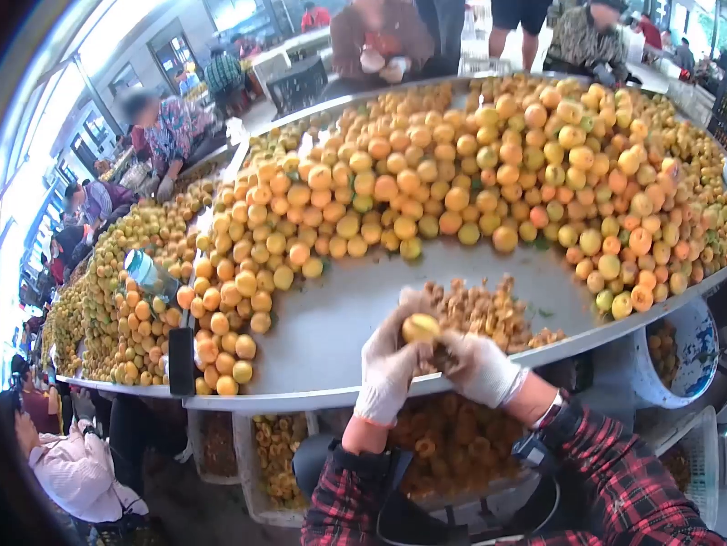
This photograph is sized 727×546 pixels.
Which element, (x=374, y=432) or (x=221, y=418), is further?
(x=221, y=418)

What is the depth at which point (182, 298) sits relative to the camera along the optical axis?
60.2 centimetres

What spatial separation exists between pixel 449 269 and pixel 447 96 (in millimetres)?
742

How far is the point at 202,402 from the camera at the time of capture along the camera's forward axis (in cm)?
48.9

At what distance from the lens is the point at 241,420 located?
2.725 feet

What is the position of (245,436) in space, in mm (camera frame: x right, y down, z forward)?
(-444, 561, 805)

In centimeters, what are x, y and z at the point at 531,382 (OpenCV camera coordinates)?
(19.6, 13.3, 27.2)

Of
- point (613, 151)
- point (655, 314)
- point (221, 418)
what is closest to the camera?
point (655, 314)

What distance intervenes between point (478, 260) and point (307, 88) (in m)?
1.719

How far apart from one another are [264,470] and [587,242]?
115.1cm

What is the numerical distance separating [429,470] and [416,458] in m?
0.042

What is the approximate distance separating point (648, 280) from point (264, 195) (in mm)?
840

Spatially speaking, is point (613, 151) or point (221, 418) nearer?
point (613, 151)

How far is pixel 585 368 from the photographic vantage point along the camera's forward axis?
0.655 metres

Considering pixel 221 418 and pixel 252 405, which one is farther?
pixel 221 418

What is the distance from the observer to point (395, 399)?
0.996 feet

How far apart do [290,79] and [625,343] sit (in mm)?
2210

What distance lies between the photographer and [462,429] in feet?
1.744

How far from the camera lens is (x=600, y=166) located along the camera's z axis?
389 mm

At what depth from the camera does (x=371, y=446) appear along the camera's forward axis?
30.0 cm

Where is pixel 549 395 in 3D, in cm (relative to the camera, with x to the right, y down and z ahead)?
(21.3, 14.7, 25.4)

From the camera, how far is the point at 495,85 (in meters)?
0.810

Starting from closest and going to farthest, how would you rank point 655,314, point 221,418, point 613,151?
point 655,314 < point 613,151 < point 221,418
